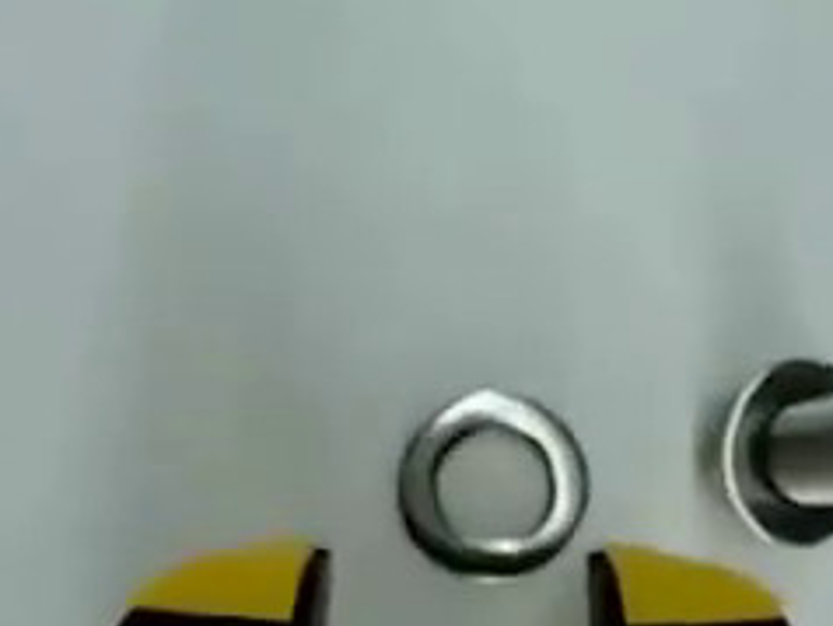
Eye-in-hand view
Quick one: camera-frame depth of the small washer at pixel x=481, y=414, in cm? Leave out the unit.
13.8
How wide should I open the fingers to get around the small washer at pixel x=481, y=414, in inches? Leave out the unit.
1.4
